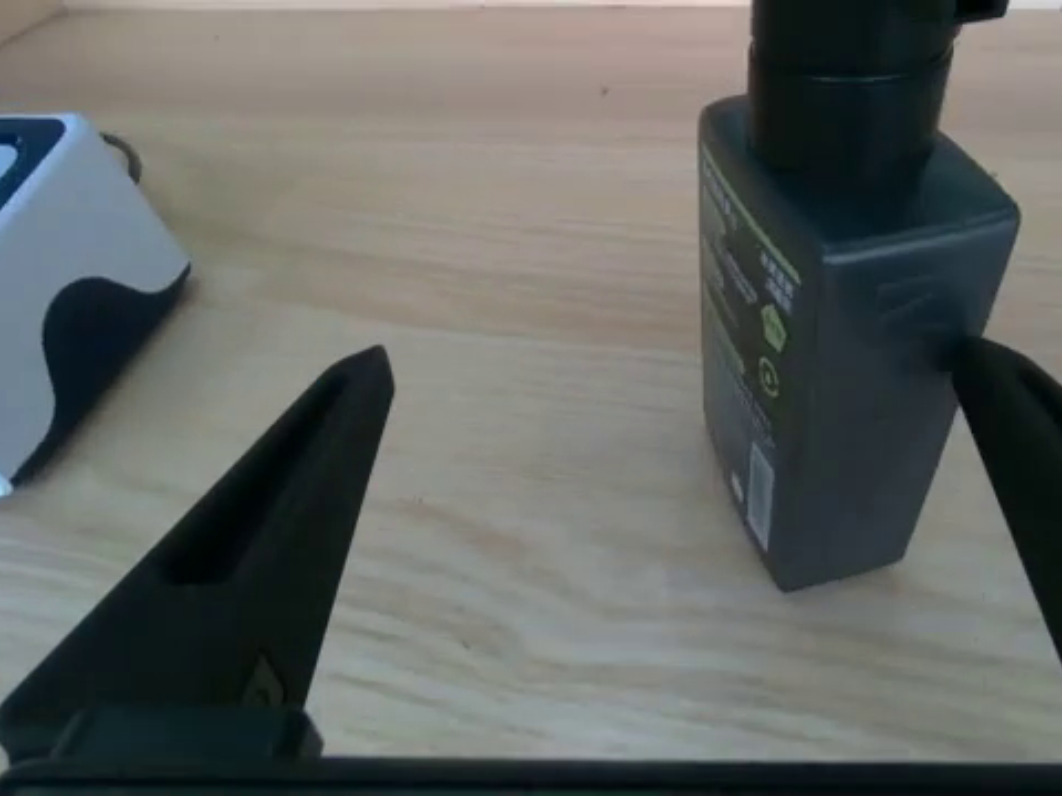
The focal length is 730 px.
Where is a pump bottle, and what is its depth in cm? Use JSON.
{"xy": [848, 332], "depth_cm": 10.9}
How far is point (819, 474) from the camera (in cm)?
13.7
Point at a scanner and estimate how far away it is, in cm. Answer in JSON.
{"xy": [18, 288], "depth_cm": 21.0}
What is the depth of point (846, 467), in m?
0.137
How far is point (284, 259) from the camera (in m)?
0.284
